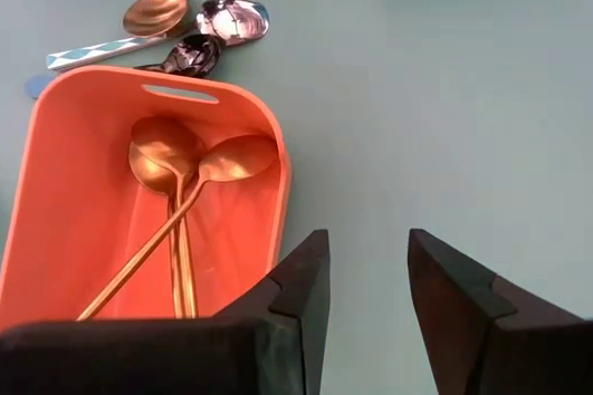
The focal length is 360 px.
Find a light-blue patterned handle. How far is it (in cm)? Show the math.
Position in the image: (68, 59)
Edge pixels: (47, 64), (161, 40)
Size in pixels = √((161 − 47)² + (64 − 40)²) = 116 px
Real size ≈ 9.2 cm
Distance from the camera = focal length × real size ÷ size in pixels = 360 × 9.2 ÷ 116 = 28.6 cm
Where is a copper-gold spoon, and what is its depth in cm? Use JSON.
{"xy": [245, 155], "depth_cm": 22.6}
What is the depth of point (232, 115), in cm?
22.2
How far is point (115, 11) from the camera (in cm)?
28.8
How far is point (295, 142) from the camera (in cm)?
26.0
